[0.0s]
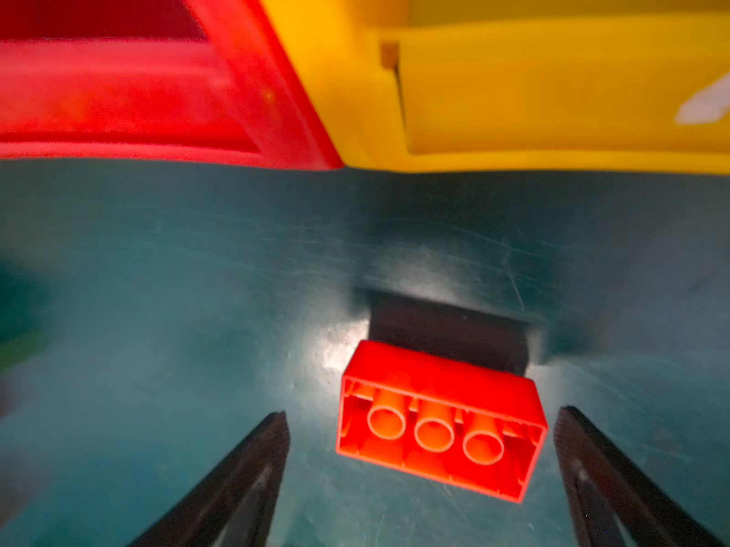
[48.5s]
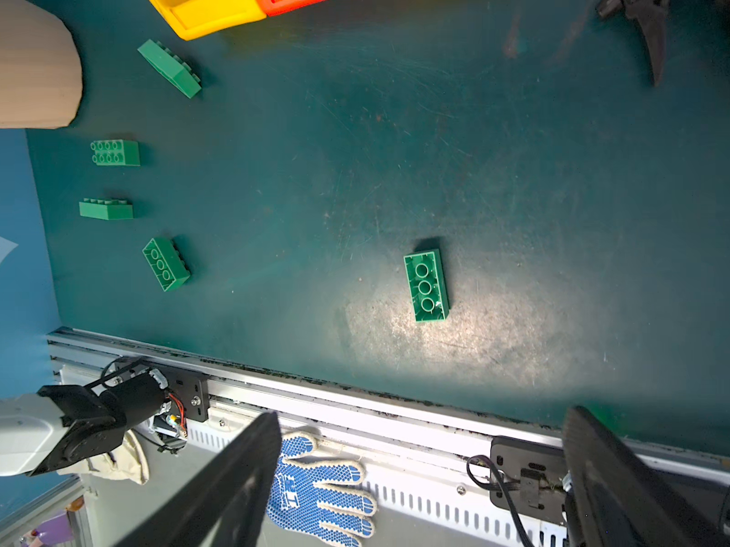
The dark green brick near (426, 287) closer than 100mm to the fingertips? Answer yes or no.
no
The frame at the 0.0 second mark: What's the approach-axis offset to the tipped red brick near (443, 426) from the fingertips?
5mm
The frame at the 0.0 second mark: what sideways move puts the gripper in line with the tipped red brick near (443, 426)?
right 12mm
